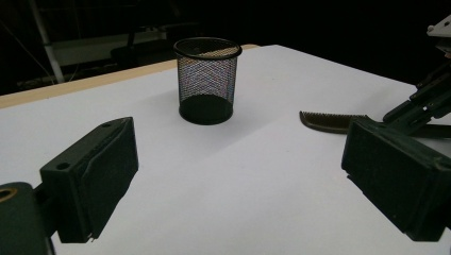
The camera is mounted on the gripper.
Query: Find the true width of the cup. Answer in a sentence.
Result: The true width of the cup is 3.0 inches.
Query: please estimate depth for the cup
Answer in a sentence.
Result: The camera sees the cup at a depth of 11.9 inches.
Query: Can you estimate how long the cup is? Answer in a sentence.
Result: The overall length of the cup works out to 5.1 inches.
